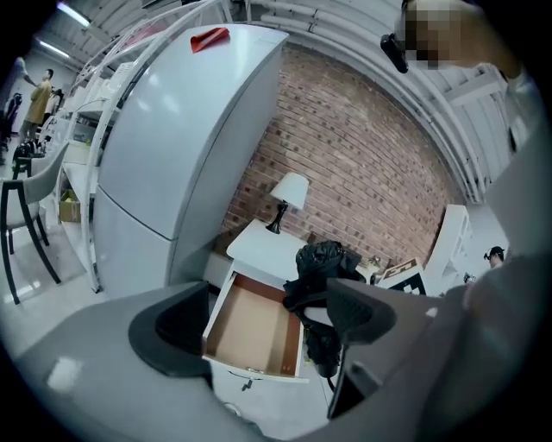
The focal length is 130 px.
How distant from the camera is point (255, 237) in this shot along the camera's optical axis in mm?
557

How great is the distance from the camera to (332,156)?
88.6 cm

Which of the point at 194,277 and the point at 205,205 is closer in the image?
the point at 205,205

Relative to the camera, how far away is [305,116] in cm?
83.7

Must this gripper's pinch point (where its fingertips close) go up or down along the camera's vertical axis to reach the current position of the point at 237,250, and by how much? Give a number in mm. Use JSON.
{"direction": "down", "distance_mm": 39}

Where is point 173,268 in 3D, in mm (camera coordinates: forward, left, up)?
(395, 371, -180)

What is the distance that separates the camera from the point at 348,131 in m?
0.86

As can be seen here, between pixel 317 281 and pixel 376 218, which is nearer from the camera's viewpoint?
pixel 317 281

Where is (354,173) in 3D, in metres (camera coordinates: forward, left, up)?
(0.907, -0.640, 0.368)

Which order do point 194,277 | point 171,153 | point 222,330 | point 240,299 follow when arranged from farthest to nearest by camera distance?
1. point 194,277
2. point 240,299
3. point 222,330
4. point 171,153

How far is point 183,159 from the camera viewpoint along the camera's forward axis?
11.17 inches

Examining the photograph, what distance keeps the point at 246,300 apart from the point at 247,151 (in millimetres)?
748

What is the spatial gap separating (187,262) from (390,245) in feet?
5.29

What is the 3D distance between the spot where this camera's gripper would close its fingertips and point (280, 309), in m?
0.51

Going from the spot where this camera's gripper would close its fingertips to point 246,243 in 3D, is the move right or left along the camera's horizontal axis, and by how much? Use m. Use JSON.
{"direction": "left", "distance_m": 0.109}

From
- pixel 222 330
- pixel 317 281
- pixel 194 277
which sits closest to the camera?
pixel 317 281

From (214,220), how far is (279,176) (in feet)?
1.73

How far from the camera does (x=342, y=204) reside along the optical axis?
3.089 ft

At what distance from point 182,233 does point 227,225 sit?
56.5cm

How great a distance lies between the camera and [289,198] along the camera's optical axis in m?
0.70

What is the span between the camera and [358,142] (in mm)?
872

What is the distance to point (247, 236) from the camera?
0.52 meters

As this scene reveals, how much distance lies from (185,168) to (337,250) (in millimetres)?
391

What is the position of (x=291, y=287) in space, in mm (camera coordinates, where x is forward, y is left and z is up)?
(195, -28, -109)

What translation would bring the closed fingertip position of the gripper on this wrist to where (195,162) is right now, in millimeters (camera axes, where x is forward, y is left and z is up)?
(179, 210, 199)

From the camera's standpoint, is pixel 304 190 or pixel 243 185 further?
pixel 243 185

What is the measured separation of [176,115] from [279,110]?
2.770 feet
